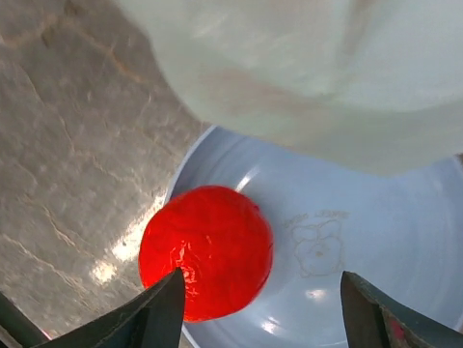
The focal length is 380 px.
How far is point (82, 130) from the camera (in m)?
0.264
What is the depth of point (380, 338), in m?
0.098
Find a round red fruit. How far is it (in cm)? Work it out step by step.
Location: (206, 252)
Edge pixels: (158, 210), (258, 293)
Apparent span = sqrt((258 - 158)^2 + (293 - 210)^2) = 130 px
Physical span: about 7.1 cm
Distance = focal length * physical span / apparent span = 380 * 7.1 / 130 = 20.8 cm
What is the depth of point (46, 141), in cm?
26.6
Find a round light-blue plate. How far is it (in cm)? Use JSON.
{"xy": [414, 276], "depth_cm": 24.8}
